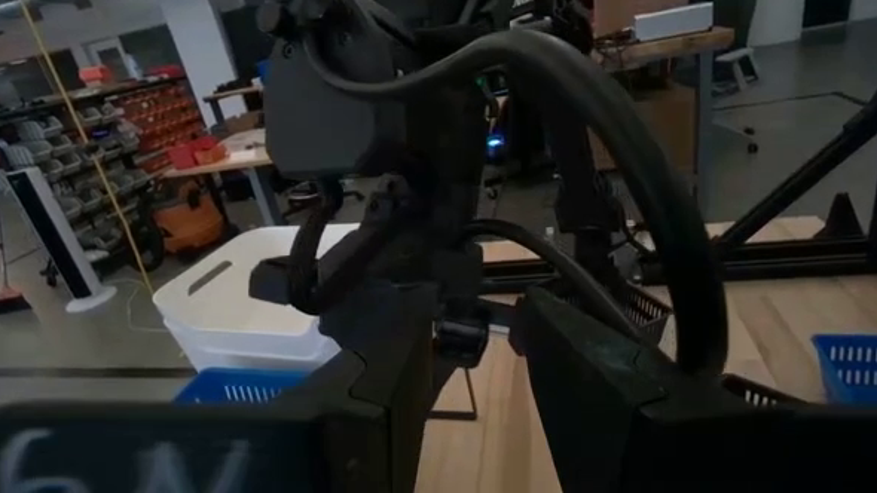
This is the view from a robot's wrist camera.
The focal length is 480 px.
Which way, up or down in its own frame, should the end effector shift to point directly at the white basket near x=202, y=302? Down.
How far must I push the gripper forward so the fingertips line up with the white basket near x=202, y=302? 27.8 cm.
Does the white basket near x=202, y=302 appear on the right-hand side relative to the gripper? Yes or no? No.
